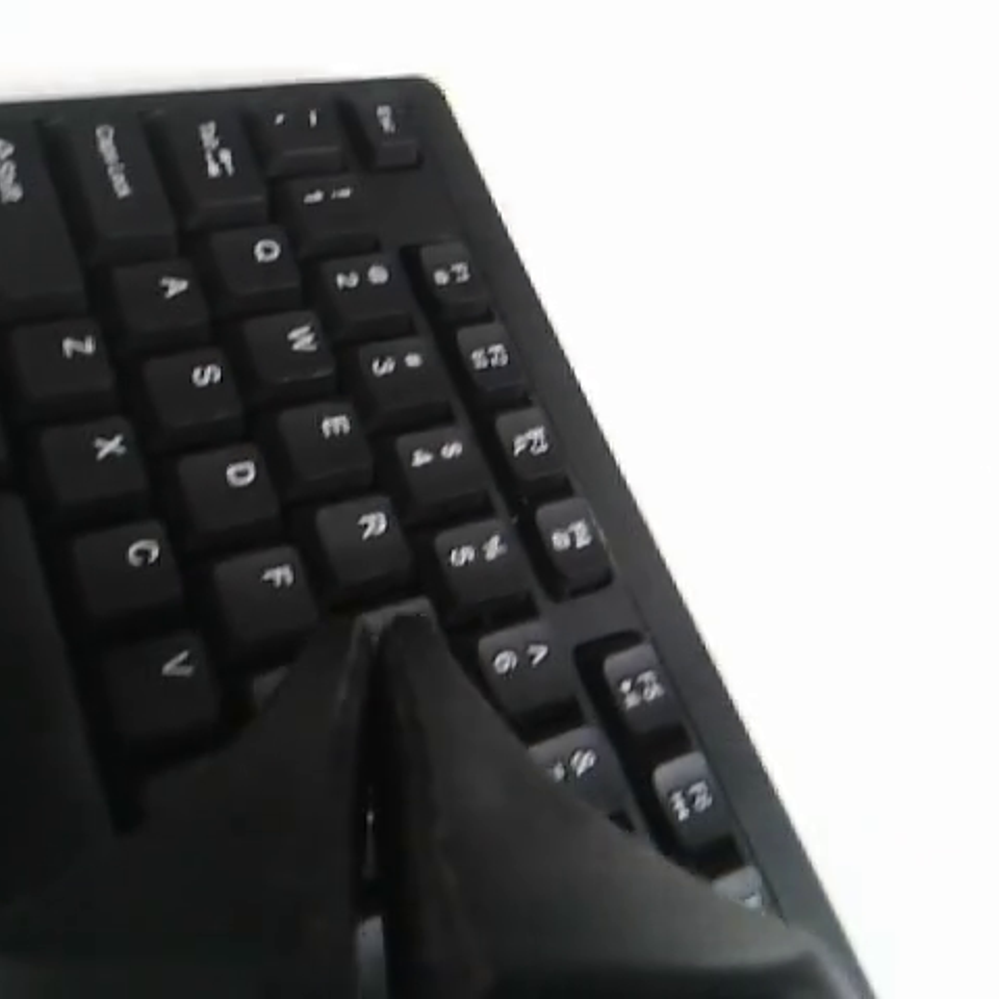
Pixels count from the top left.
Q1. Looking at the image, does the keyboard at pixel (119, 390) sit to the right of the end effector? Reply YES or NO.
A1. NO

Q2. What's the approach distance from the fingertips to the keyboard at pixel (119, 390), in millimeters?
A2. 64 mm

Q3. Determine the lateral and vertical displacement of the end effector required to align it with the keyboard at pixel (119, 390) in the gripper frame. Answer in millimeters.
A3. 41 mm left; 25 mm up

